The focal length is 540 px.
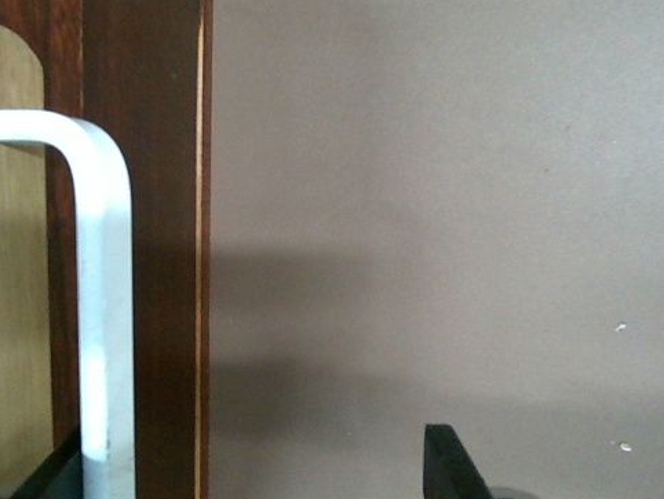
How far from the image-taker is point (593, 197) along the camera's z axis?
0.790ft

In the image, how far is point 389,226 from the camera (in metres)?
0.261

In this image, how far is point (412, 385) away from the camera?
0.265m

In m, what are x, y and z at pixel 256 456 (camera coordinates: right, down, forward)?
(-0.041, 0.113, 0.287)

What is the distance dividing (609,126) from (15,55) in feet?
0.744

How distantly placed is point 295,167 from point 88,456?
173mm

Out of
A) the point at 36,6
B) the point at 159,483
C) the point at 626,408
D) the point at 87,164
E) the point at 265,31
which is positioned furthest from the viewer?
the point at 265,31

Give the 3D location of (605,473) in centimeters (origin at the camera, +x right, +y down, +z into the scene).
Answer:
(12.4, 10.2, 24.9)

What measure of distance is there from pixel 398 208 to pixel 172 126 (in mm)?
111

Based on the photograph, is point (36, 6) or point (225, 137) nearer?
point (36, 6)

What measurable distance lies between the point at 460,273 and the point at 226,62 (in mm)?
158

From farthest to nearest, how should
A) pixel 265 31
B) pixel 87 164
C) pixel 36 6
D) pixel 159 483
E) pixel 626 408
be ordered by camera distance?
pixel 265 31 > pixel 626 408 > pixel 159 483 > pixel 36 6 > pixel 87 164

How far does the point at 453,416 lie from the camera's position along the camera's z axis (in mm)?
262

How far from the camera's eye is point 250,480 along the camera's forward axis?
28.9cm

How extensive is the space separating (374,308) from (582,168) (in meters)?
0.113

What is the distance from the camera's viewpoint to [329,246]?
0.268 metres

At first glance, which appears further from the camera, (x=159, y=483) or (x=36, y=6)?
(x=159, y=483)

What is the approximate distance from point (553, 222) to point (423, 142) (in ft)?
0.225

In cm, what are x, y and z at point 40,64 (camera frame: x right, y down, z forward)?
(-8.0, -5.1, 14.1)

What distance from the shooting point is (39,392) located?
0.142 m

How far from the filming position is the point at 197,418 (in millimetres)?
266

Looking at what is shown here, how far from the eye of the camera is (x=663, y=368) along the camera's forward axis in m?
0.240

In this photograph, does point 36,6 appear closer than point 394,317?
Yes
